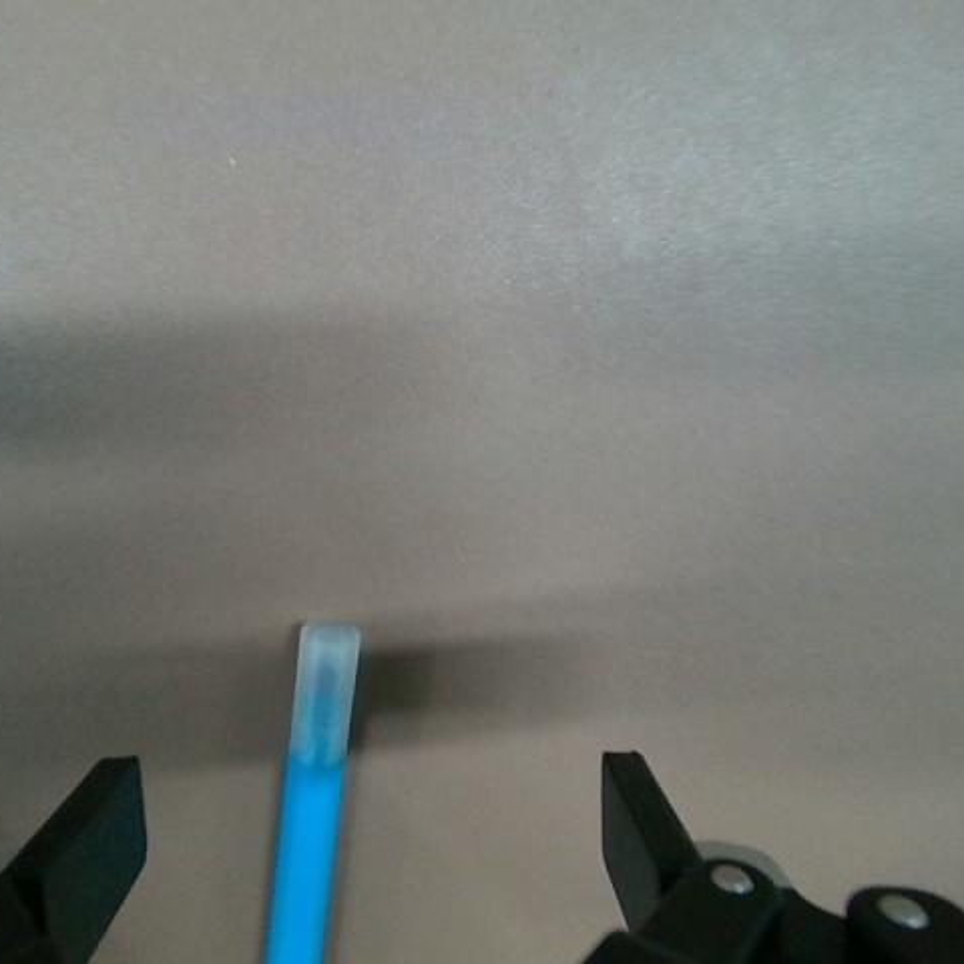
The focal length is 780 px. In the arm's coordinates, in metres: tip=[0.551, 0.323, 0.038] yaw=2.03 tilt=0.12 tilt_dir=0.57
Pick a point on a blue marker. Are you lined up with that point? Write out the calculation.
Blue marker: pixel (328, 647)
Where the gripper would land: (379, 676)
Gap right in the image ≈ -0.013 m
Gap up in the image ≈ 0.011 m
Image right, in the arm's axes = (cos(yaw), sin(yaw)) = (cos(2.03), sin(2.03)) = (-0.443, 0.896)
Image up, in the arm's axes = (-sin(yaw), cos(yaw)) = (-0.896, -0.443)
Move = gap right × image right + gap up × image up = -0.013 × (-0.443, 0.896) + 0.011 × (-0.896, -0.443) = (-0.004, -0.017) m
Target = tip + move = (0.551, 0.323) + (-0.004, -0.017) = (0.547, 0.306) m
Length of the move = √((-0.004)² + (-0.017)²) = 0.017 m
Lined up (within 0.02 m)? 0.017 < 0.02, so yes
